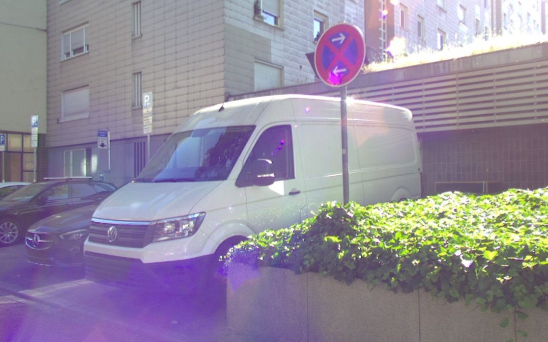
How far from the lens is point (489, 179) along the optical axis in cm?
1222

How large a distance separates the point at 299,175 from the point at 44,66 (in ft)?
69.6

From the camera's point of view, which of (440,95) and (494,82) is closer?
(494,82)

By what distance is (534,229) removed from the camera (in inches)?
152

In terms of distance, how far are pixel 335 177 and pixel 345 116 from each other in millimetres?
1050

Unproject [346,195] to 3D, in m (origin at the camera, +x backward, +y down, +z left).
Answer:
(-7.40, 0.35, -1.08)

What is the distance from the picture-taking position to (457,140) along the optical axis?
41.6 feet

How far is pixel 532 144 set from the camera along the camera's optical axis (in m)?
11.7

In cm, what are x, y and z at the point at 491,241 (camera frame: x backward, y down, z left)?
(-362, 49, -156)

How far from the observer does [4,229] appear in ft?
35.4

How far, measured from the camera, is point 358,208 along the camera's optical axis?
6895mm

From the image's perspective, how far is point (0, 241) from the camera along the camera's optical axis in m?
10.7

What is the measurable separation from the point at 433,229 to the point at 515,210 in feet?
5.68

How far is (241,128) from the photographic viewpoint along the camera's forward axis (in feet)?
20.4

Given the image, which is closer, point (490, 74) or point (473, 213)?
point (473, 213)

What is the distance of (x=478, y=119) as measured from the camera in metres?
11.6

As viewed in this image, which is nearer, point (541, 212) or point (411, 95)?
point (541, 212)

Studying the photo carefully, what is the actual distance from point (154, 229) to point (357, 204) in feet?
11.9

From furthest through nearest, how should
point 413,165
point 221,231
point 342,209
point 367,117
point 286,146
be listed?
point 413,165 > point 367,117 > point 342,209 > point 286,146 > point 221,231

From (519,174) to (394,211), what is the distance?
7711 millimetres

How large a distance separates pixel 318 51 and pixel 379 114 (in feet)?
12.9

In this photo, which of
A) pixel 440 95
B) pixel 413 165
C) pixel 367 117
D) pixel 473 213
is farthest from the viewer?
pixel 440 95

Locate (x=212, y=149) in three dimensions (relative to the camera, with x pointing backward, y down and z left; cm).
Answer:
(-770, -33, 98)
